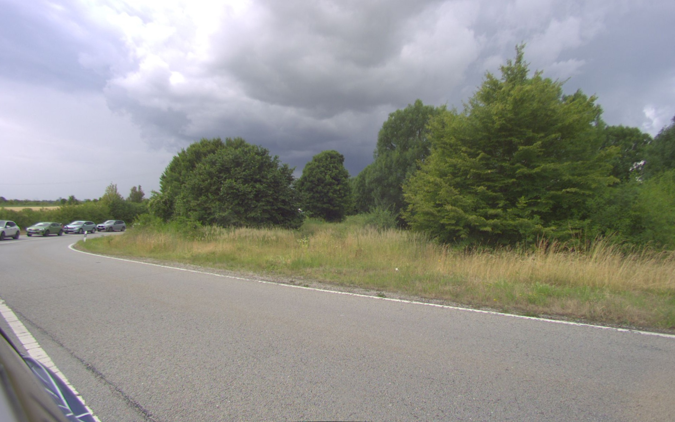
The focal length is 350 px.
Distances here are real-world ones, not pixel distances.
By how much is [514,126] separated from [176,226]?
68.1 feet

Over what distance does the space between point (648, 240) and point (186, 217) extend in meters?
23.9

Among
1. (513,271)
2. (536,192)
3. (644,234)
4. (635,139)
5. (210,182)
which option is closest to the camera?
(513,271)

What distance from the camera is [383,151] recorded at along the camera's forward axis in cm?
2535

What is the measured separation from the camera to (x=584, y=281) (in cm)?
660

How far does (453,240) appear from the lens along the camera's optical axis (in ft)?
43.3

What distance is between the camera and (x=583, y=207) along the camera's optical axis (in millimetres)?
11171

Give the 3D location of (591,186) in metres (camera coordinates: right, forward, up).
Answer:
(8.61, 11.66, 0.77)

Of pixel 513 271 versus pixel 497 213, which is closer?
pixel 513 271

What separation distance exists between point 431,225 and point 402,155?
11338mm

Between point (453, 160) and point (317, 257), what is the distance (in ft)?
18.8

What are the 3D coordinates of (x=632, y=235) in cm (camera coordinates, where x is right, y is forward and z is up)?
(869, 1014, -71)

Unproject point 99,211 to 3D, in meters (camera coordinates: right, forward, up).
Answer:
(-40.17, 60.51, -0.27)

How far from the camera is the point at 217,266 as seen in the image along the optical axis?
11.7 metres

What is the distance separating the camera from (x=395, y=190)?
23767 millimetres

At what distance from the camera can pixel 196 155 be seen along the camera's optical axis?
32.8m

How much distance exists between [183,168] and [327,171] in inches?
839

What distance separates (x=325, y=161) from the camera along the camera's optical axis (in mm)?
48996

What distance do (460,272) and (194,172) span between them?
76.2 ft

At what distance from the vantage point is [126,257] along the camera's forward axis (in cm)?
1474

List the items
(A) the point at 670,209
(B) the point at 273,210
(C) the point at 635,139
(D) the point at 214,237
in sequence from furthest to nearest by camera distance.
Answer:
(C) the point at 635,139, (B) the point at 273,210, (D) the point at 214,237, (A) the point at 670,209

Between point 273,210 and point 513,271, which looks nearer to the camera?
point 513,271

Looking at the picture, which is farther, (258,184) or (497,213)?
(258,184)
